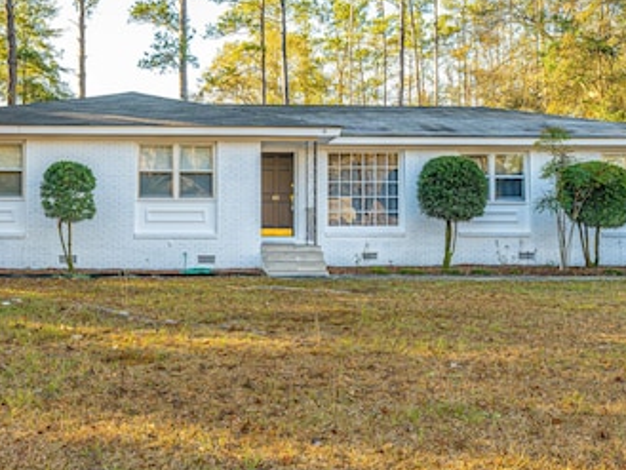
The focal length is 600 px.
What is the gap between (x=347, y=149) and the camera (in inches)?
502

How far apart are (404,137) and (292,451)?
10265 millimetres

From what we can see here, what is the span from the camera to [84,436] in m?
2.92

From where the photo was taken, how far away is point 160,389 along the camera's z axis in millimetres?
3766

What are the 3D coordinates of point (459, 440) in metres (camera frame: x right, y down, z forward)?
(0.73, 1.03, 3.04)

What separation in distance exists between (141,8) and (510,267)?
1550cm

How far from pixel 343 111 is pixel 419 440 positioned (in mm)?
13144

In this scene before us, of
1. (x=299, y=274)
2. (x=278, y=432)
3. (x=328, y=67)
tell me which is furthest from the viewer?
(x=328, y=67)

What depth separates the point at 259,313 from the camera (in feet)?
22.3

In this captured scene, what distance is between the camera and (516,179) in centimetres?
1319

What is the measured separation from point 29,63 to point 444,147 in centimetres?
1692

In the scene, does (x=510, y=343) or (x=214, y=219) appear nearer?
(x=510, y=343)

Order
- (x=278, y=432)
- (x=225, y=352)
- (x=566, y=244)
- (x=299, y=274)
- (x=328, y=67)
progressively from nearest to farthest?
(x=278, y=432)
(x=225, y=352)
(x=299, y=274)
(x=566, y=244)
(x=328, y=67)

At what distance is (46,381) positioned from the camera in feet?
12.6

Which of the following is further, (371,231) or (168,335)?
(371,231)

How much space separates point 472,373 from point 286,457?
200 cm

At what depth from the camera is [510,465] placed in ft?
9.07

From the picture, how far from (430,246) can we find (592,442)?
9835mm

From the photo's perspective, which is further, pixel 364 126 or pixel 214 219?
pixel 364 126

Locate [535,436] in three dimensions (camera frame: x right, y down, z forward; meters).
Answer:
(1.13, 1.03, 3.13)

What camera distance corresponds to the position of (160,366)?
433 cm

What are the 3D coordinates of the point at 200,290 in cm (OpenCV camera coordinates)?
(-165, 81, 855)

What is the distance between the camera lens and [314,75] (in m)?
30.4
